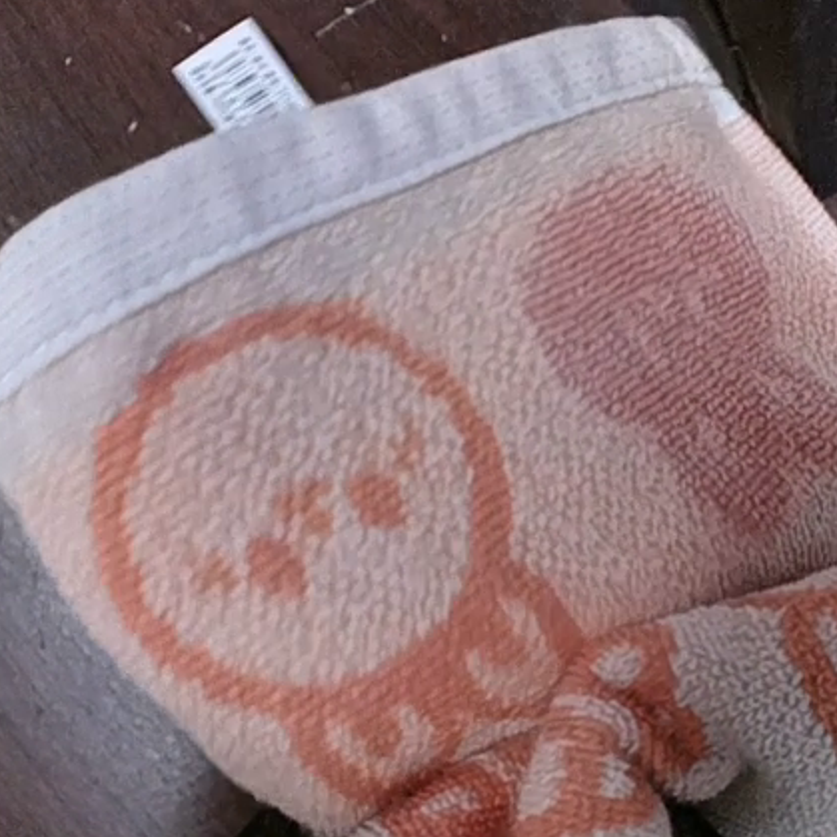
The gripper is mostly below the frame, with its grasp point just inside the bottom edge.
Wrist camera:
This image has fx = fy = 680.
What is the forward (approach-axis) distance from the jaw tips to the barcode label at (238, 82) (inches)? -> Approx. 2.1 in.
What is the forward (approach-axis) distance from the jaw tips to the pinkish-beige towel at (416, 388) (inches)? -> Approx. 0.6 in.
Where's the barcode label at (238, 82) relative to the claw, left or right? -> Left.
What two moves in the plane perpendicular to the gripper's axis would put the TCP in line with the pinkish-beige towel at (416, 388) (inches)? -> Left: 0.3 in / up: 2.5 in.
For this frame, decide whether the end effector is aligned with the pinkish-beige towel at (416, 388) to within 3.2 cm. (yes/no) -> No.
